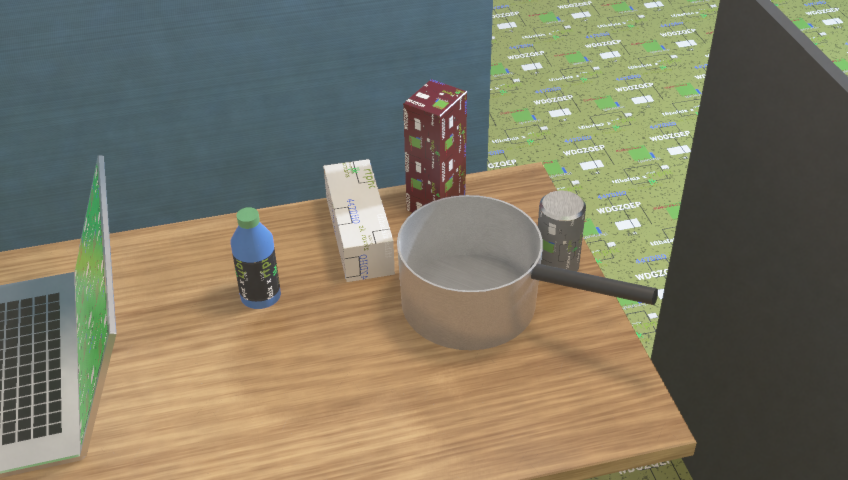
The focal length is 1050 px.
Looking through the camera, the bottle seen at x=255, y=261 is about 1.5 m away.
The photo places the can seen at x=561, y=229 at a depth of 1.5 m.
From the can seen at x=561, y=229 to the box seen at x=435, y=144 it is 0.2 m.
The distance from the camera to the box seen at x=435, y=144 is 1.5 m.
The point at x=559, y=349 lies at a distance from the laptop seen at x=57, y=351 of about 0.7 m.
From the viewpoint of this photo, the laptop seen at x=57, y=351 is 1.4 m away.
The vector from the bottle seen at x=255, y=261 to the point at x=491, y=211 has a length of 0.3 m.
